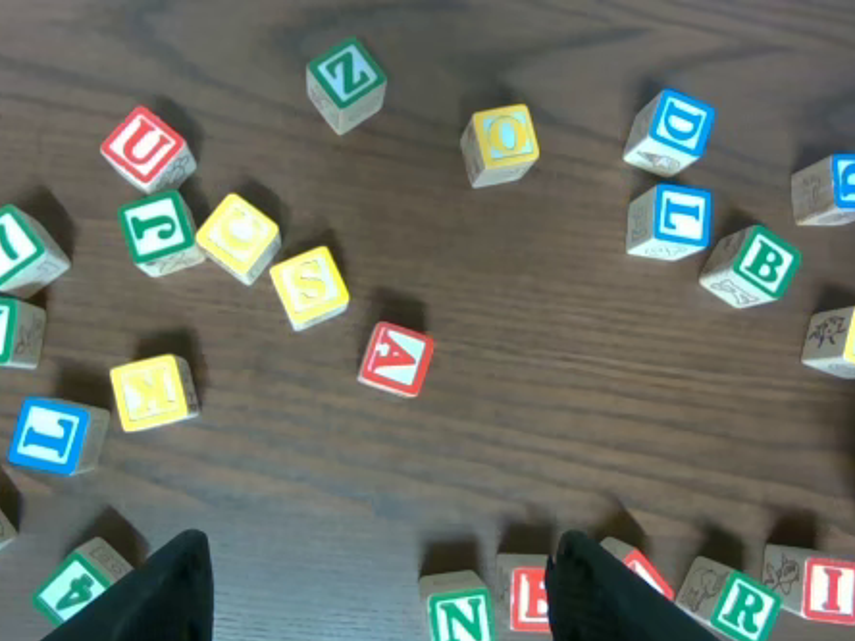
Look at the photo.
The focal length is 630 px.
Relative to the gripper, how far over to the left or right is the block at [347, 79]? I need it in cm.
left: 1.4

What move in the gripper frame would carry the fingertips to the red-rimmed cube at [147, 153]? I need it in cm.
left: 10.9 / up: 2.4 / forward: 23.7

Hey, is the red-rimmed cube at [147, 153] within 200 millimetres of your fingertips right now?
No

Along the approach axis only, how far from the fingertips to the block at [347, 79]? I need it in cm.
26.5

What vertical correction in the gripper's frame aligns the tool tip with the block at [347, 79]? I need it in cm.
up: 5.5

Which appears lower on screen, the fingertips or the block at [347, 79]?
The fingertips

